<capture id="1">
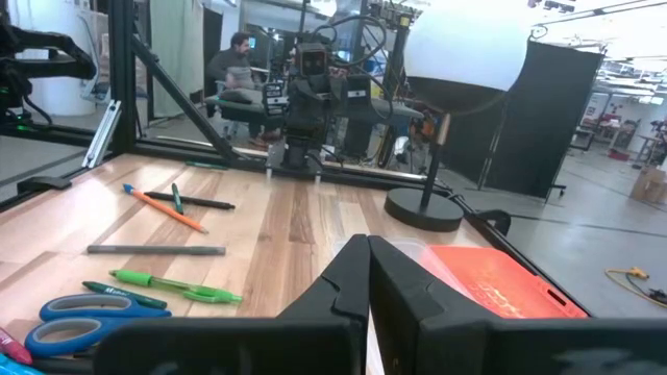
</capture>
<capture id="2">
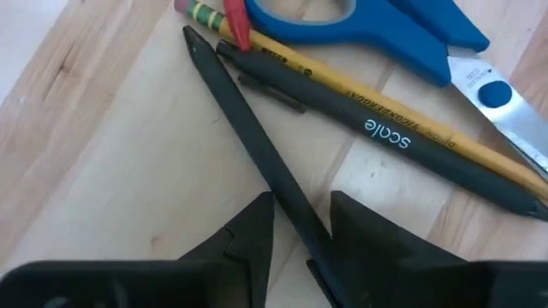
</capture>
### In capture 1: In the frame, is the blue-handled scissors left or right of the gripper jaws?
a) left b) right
a)

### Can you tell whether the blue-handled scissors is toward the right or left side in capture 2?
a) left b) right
b)

